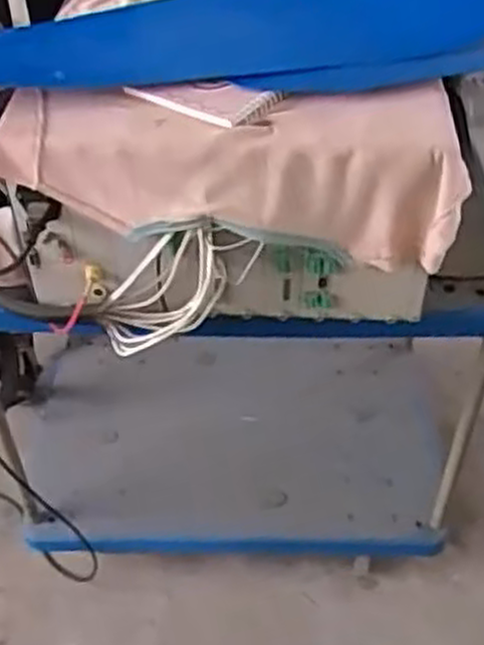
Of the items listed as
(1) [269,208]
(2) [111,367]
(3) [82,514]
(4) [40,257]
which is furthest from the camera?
(2) [111,367]

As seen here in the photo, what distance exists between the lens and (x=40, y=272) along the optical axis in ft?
2.92

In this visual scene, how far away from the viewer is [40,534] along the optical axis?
4.334ft

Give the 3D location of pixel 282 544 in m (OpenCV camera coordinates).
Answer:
(0.067, 0.367, 1.330)

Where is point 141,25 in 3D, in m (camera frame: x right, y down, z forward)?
(-0.118, -0.345, 0.950)

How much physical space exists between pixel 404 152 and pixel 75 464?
963 millimetres

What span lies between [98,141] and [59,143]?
0.122 feet

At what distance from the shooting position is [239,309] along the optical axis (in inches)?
36.08

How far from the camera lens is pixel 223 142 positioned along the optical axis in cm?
76.3

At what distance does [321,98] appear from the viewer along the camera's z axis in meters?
0.82

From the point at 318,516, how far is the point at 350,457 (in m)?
0.13

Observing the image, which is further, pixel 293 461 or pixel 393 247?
pixel 293 461

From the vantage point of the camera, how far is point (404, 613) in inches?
53.49

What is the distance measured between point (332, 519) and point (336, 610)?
16.4cm

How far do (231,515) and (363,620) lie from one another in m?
0.28

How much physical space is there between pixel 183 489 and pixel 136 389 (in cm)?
24.8

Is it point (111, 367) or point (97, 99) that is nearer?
point (97, 99)

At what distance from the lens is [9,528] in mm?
1511

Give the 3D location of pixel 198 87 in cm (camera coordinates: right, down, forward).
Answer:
(-4.4, -23.5, 81.7)

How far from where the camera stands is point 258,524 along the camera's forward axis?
134.0 centimetres

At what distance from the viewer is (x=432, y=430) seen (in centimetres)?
144.7

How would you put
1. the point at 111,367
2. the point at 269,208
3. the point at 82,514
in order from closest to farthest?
the point at 269,208
the point at 82,514
the point at 111,367

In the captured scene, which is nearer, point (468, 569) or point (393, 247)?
point (393, 247)
